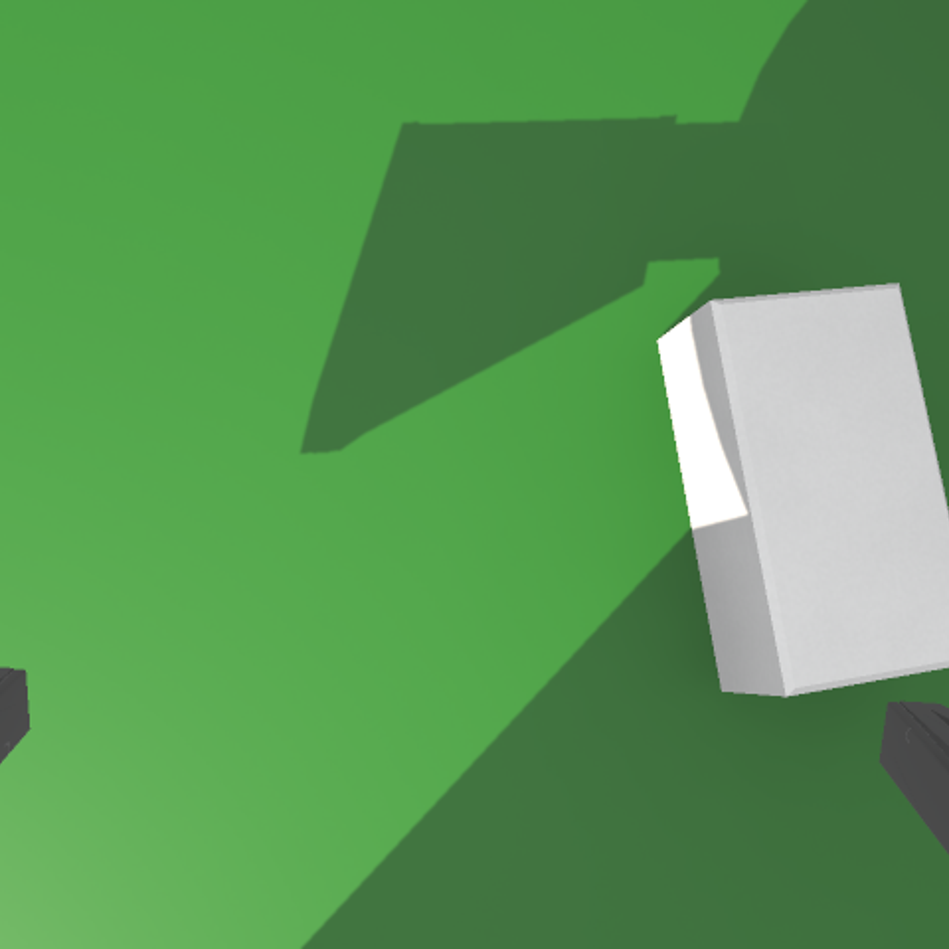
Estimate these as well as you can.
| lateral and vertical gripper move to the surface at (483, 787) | right 0.00m, down 0.03m |
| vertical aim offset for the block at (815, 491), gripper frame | up 0.01m |
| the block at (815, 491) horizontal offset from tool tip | right 0.05m |
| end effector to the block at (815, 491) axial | 0.05m |
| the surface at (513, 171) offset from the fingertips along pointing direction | 0.09m |
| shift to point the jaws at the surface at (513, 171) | right 0.01m, up 0.06m |
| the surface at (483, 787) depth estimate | 0.16m |
